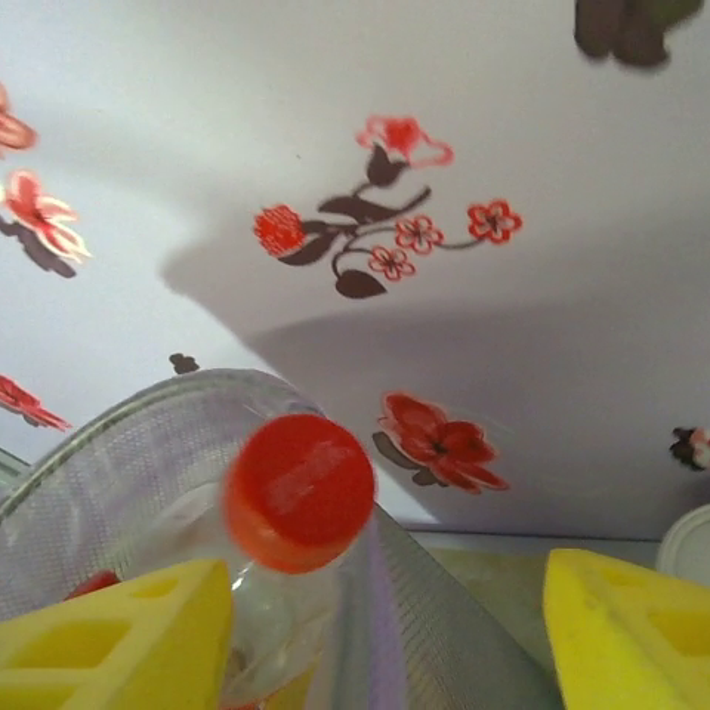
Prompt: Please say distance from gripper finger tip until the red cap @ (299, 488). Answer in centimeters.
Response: Roughly 2.7 centimeters.

